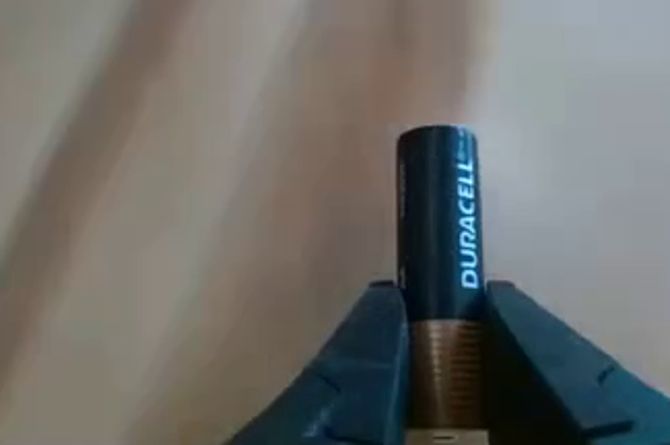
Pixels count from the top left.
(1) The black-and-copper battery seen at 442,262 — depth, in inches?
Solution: The range from the camera to the black-and-copper battery seen at 442,262 is 3.9 inches.
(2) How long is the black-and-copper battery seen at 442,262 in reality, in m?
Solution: Based on the photo, the length of the black-and-copper battery seen at 442,262 is estimated at 0.046 meters.
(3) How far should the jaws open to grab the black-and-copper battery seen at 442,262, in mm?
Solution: The black-and-copper battery seen at 442,262 is roughly 13 millimeters across.
